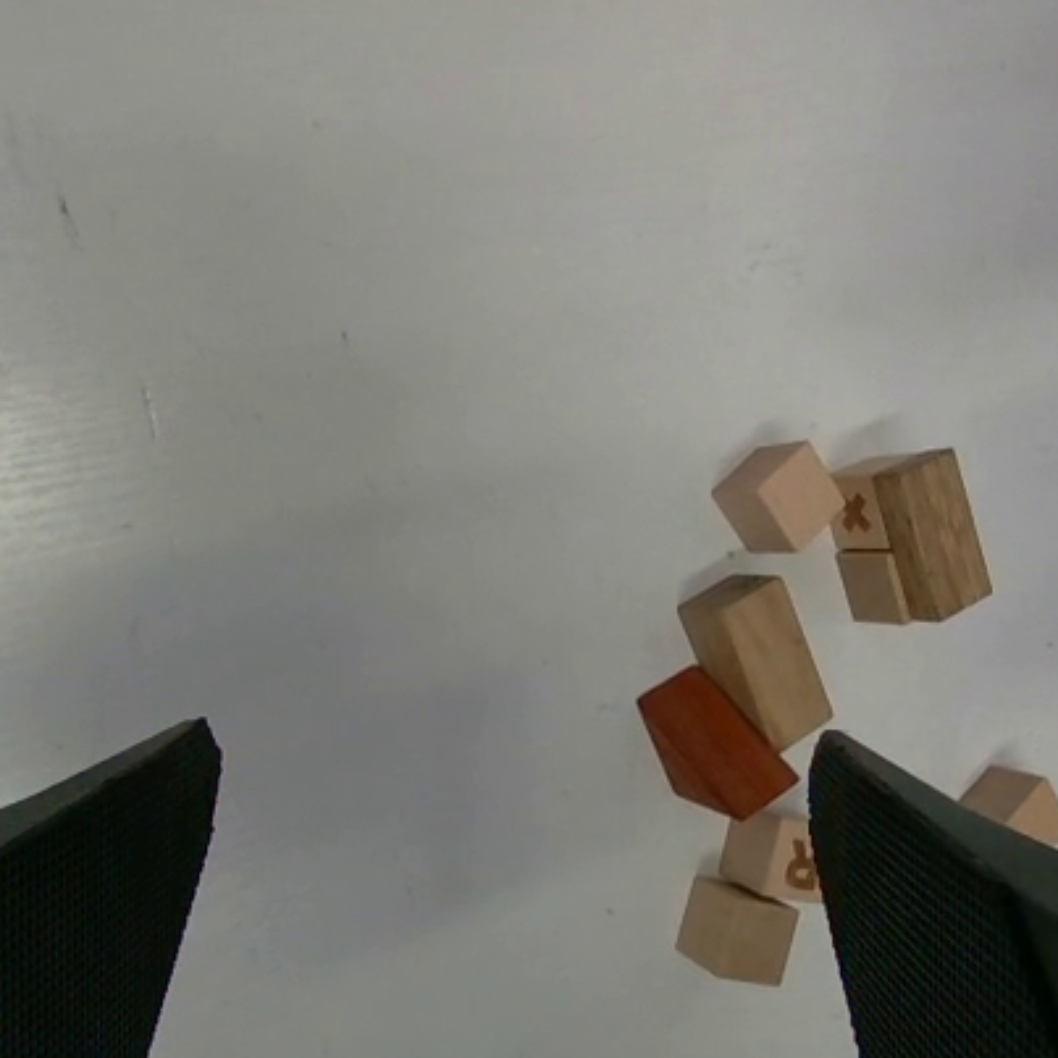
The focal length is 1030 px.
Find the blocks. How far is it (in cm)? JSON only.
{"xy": [757, 655], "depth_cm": 36.8}
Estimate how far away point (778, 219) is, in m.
0.39
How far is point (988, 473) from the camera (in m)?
0.45
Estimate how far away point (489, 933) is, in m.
0.36
